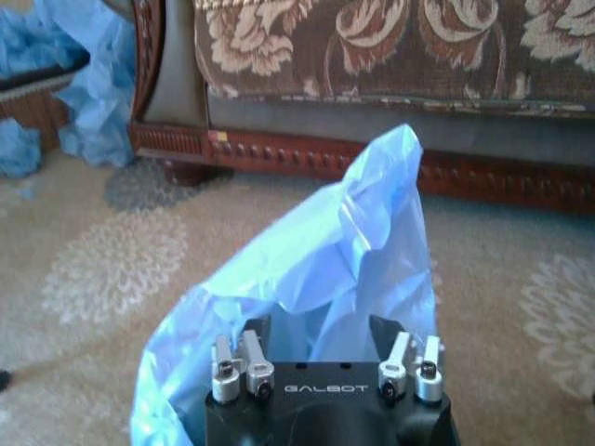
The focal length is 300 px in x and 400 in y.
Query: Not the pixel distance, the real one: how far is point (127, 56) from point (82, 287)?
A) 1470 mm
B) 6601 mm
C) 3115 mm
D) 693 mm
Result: D
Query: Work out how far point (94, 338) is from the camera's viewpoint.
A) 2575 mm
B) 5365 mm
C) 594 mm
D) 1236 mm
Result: C
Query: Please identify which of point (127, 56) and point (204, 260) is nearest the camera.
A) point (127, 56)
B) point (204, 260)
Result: B
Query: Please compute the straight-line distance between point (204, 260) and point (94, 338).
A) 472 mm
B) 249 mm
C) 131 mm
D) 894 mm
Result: B
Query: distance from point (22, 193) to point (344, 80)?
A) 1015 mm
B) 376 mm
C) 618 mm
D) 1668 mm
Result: A
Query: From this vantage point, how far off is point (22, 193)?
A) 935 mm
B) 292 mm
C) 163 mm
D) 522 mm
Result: A
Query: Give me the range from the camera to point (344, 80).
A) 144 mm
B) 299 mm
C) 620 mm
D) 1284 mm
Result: C
